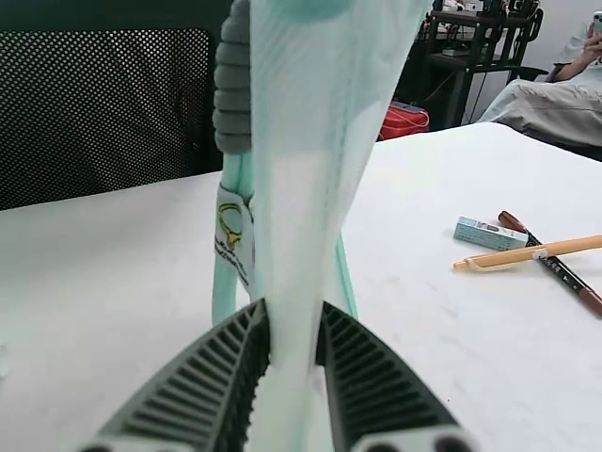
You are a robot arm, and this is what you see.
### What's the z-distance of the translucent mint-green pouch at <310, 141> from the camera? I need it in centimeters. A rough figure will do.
It's roughly 11 cm from the lens.

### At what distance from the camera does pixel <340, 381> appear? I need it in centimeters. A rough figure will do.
Roughly 10 cm.

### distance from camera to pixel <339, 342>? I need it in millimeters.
It's about 108 mm away.

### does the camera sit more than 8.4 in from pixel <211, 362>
no

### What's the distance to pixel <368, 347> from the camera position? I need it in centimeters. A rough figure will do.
10 cm or so.

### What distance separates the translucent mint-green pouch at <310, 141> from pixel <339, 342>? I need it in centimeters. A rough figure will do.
I'd say 5 cm.

